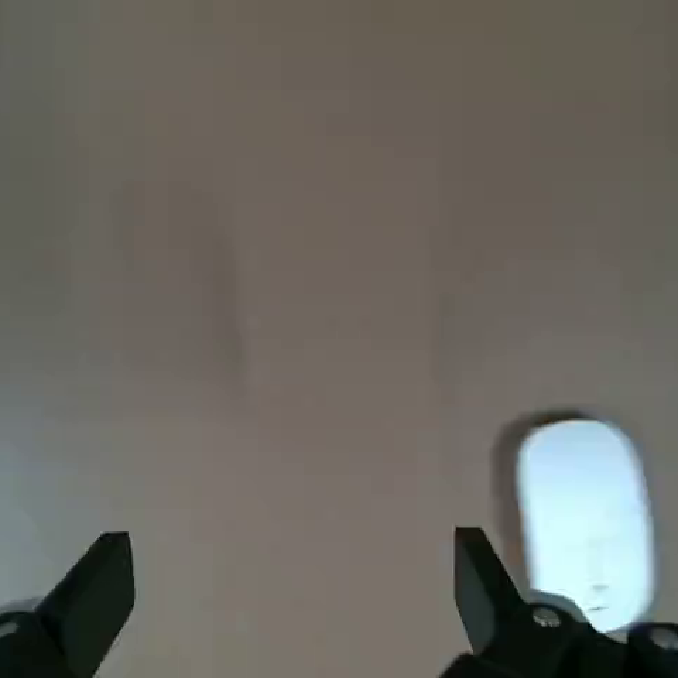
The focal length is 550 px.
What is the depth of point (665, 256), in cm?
27.6
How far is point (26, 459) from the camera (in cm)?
27.8
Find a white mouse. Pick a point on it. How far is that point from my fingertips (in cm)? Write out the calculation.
Where the fingertips would meet: pixel (298, 533), depth ≈ 15.6 cm
White mouse: pixel (582, 488), depth ≈ 26.6 cm
Forward = object depth − fingertip depth = 26.6 − 15.6 = 11.0 cm
Right of the fingertips ≈ 13.3 cm
Down from the fingertips ≈ 1.7 cm
Total distance = √(forward² + right² + down²) = √(11.0² + 13.3² + 1.7²) = 17.3 cm
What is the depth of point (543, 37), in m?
0.270
